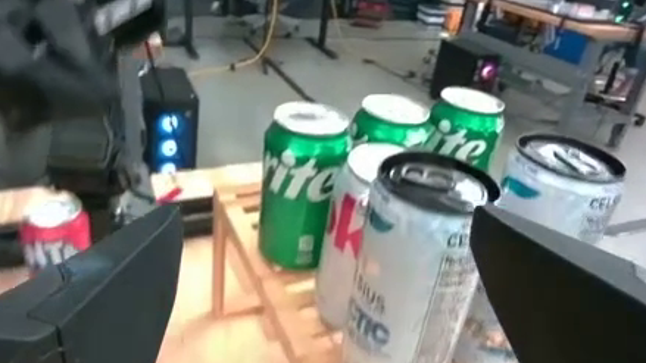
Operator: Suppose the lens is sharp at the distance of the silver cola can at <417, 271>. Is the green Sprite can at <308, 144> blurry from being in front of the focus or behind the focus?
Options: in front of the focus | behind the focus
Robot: behind the focus
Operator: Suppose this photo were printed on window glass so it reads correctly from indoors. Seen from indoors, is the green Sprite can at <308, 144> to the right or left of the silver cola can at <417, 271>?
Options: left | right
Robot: left
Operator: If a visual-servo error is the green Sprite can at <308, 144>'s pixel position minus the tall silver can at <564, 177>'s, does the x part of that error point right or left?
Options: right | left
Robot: left
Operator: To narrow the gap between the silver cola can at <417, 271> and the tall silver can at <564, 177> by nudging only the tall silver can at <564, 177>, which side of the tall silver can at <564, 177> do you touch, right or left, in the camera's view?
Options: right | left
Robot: right
